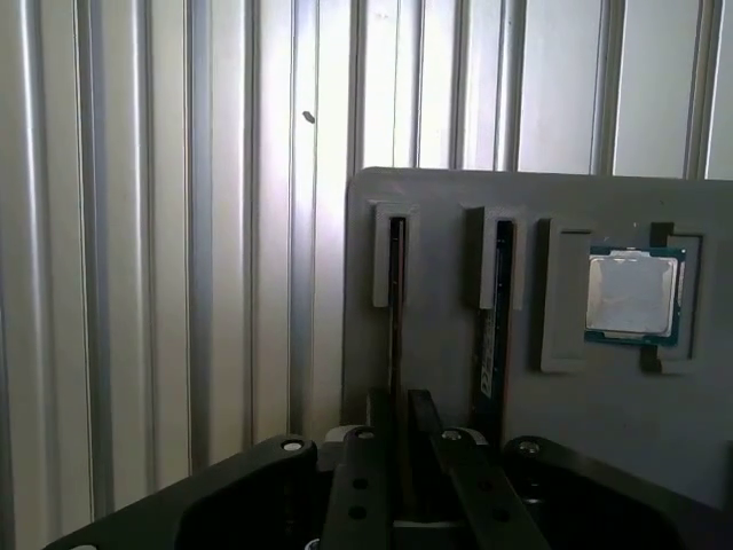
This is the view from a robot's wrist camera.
I need to know which of the surface at <188, 258> and the surface at <191, 508> is farther from the camera.
surface at <188, 258>
distance the surface at <191, 508> and the surface at <604, 273>
[millimetres]
156
Depth check: which is nearer the camera, the surface at <252, 433> or the surface at <286, 486>?
surface at <286, 486>
Say whether the surface at <604, 273> sits closer to the lens than the surface at <244, 460> does.
No.
How far from the camera would you say the surface at <446, 120> is (millimetres)?
176
